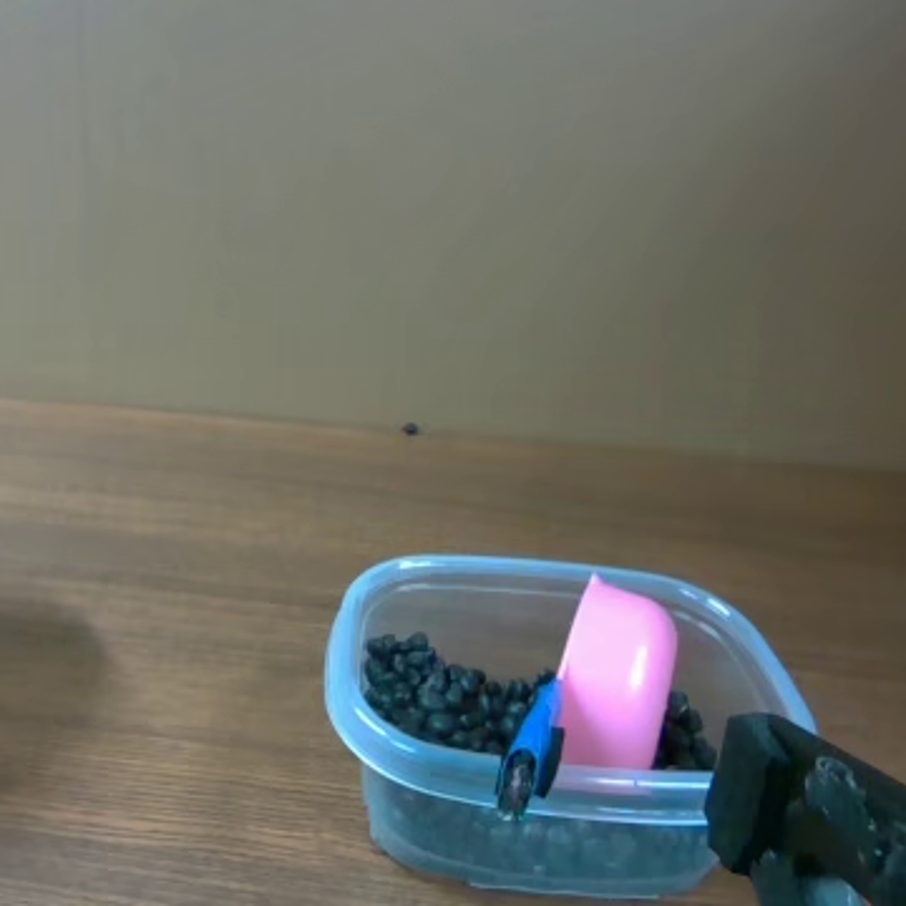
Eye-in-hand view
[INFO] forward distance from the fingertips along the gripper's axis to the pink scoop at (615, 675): 15 cm
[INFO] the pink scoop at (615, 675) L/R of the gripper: right
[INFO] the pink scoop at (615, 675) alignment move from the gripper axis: right 9 cm, down 11 cm
